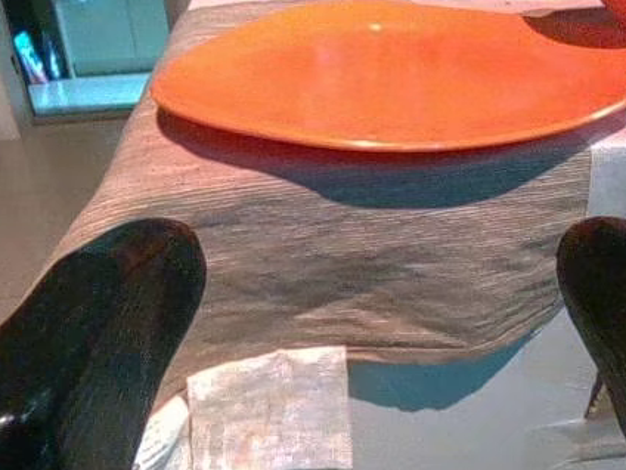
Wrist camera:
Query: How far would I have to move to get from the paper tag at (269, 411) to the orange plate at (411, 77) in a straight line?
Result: Approx. 17.0 centimeters
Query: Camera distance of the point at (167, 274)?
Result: Approx. 9.0 centimeters
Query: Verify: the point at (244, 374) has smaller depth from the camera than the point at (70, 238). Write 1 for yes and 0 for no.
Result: 0
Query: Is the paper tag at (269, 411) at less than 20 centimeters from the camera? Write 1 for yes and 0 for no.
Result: 0
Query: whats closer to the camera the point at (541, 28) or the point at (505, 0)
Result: The point at (541, 28)
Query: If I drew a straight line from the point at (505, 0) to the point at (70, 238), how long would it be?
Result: Approx. 40.5 centimeters
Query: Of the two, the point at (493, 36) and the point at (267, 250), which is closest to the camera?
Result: The point at (267, 250)
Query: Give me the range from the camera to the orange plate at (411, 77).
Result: Approx. 29.1 centimeters
